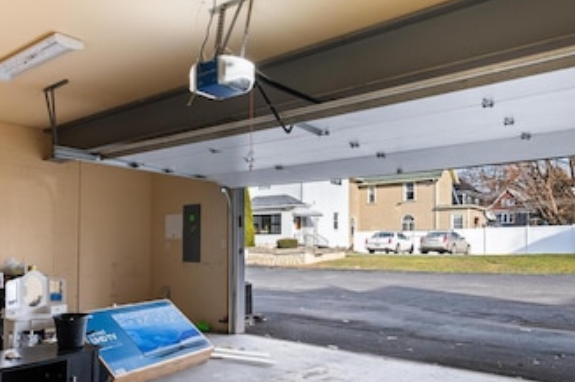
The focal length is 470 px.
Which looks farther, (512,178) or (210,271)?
(512,178)

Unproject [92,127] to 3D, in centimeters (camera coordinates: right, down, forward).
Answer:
(-269, -86, 617)

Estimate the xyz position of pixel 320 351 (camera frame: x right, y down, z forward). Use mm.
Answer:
(402, 2155, 6290)

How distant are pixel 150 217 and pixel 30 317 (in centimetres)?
421

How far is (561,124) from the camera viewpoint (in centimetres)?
508

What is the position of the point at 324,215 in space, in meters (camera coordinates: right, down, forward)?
(1.62, 1.35, 24.31)

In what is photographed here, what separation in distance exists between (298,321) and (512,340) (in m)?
3.25

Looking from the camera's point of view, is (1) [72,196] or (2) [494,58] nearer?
(2) [494,58]

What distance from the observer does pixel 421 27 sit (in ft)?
12.7

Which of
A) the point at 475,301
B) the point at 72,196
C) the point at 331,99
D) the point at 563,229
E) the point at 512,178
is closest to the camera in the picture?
the point at 331,99

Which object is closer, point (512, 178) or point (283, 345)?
point (283, 345)

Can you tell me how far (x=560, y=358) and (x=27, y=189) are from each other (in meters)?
7.62

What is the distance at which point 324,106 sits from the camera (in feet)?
13.7

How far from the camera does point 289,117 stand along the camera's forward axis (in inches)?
174

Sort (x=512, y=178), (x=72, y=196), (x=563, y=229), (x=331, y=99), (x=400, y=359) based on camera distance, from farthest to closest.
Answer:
(x=512, y=178) > (x=563, y=229) > (x=72, y=196) > (x=400, y=359) > (x=331, y=99)

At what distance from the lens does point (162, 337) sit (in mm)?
5131

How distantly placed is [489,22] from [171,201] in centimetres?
609

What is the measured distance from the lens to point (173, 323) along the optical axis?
5496mm

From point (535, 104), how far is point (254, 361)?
3.80 metres

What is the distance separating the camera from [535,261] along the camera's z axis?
17941 mm

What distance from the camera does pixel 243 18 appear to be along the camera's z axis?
3.78 meters

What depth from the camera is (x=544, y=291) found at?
12421 millimetres

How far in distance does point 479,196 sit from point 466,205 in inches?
115
